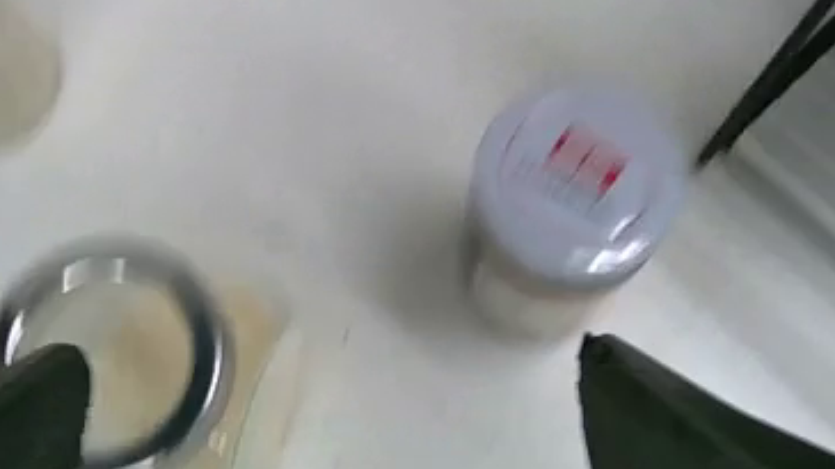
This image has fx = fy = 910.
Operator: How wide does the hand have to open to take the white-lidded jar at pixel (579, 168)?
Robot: 5.9 cm
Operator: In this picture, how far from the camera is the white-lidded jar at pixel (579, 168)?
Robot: 26.3 cm
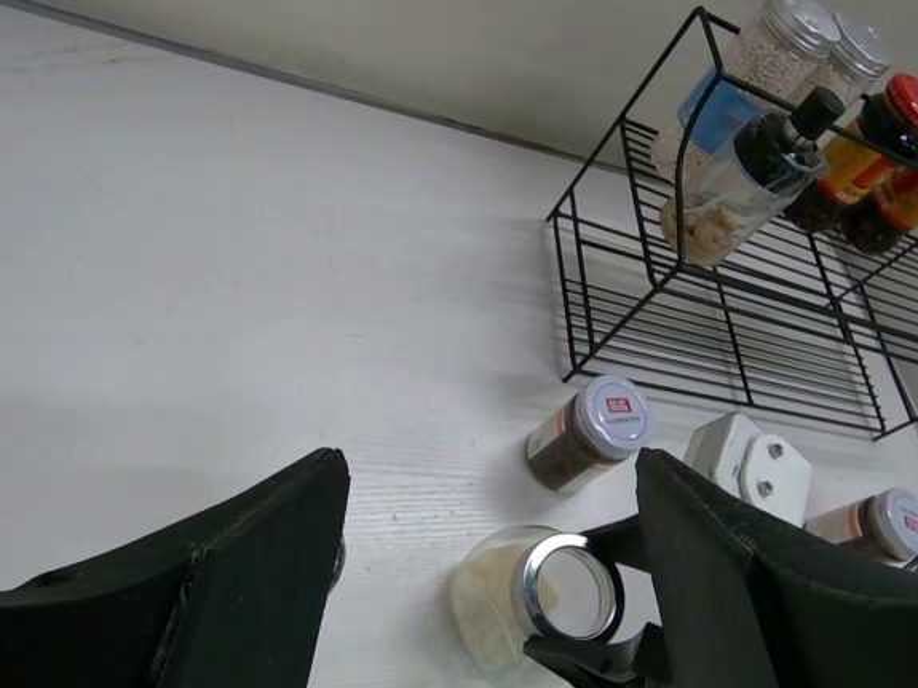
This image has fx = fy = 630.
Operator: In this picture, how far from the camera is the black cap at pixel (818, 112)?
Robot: 38.4 cm
